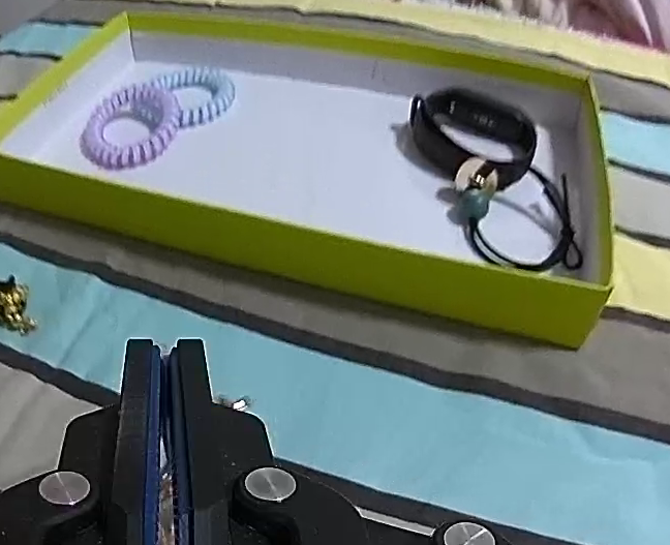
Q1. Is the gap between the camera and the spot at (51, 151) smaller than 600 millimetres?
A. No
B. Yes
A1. B.

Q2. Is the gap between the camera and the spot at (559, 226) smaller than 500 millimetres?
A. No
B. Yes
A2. B.

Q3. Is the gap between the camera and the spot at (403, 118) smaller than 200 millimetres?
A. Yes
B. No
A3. B.

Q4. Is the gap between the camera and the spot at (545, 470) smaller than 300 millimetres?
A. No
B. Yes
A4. B.

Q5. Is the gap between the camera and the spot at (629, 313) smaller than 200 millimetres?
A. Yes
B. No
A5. B.

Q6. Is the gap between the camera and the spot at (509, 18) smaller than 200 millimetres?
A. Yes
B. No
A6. B.

